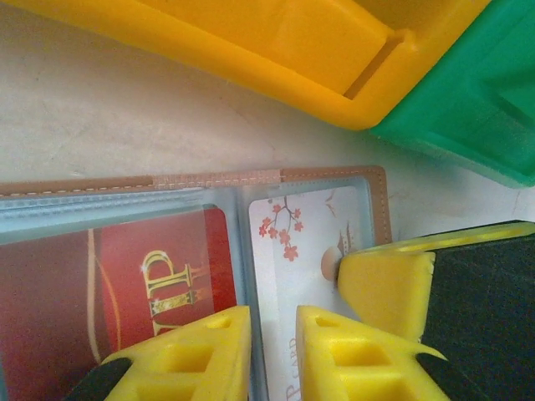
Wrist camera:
Going by the image alone, is the red VIP card at (160, 285) on the right or the left of the white blossom card at (292, 251)?
left
Which direction in the image, down or up, should the card holder at (101, 185) be moved toward the red VIP card at (160, 285)?
down
is the white blossom card at (292, 251) left or right of the card holder at (101, 185) in this picture?
right
The white blossom card at (292, 251) won't move. To reach it, does the card holder at (101, 185) go up or down in the image?
down
